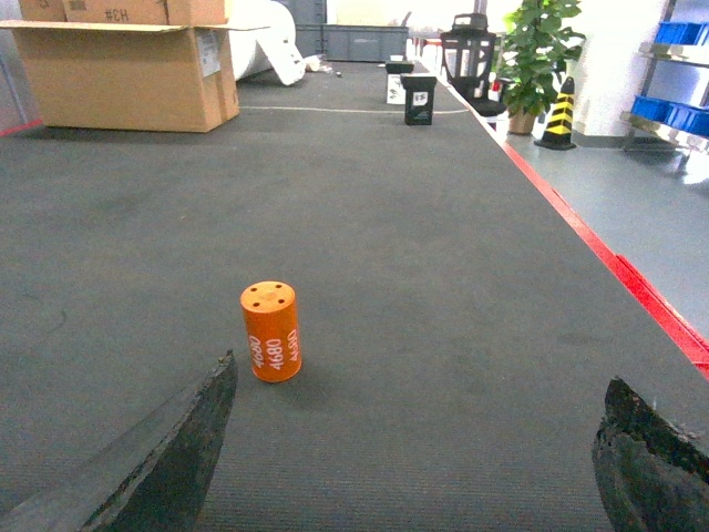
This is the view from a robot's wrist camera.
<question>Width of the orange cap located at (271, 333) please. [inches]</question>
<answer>1.7 inches</answer>
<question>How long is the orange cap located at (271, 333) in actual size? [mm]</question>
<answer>90 millimeters</answer>
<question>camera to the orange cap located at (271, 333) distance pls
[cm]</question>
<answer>36.8 centimeters</answer>
